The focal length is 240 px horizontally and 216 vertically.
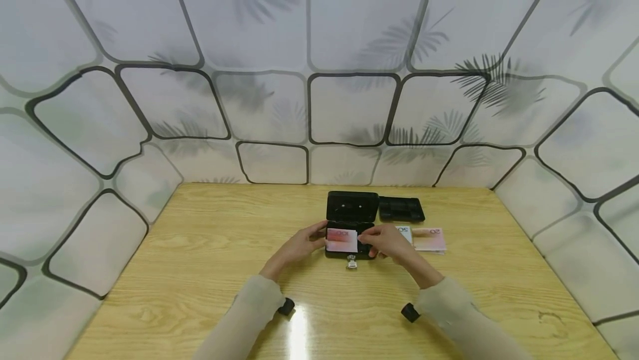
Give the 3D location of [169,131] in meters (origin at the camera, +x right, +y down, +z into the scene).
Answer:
(-0.365, -0.130, 0.586)

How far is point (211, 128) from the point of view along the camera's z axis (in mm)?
585

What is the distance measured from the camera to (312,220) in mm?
670

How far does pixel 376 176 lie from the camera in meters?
0.720

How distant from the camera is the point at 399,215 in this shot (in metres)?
0.653

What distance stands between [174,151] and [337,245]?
1.654 ft

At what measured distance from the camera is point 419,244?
60.0 centimetres

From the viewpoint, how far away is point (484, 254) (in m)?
0.587

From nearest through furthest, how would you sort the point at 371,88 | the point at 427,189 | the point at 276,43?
the point at 276,43 → the point at 371,88 → the point at 427,189

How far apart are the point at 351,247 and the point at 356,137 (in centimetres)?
30.2

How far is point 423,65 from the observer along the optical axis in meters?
0.476

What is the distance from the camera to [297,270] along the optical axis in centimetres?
54.8

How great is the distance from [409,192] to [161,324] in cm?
68.0

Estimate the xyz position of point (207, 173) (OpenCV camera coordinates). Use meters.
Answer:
(-0.330, -0.020, 0.714)

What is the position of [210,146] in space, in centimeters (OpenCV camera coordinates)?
(-28.4, -9.5, 63.0)

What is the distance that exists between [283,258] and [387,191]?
0.393 metres

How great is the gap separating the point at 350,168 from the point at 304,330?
17.29 inches

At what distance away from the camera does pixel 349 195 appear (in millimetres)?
596

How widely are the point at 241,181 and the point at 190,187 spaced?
150mm

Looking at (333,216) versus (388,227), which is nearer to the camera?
(388,227)

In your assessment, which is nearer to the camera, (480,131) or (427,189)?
(480,131)

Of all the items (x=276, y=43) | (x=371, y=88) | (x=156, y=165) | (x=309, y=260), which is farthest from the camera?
(x=156, y=165)

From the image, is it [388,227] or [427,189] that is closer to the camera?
[388,227]
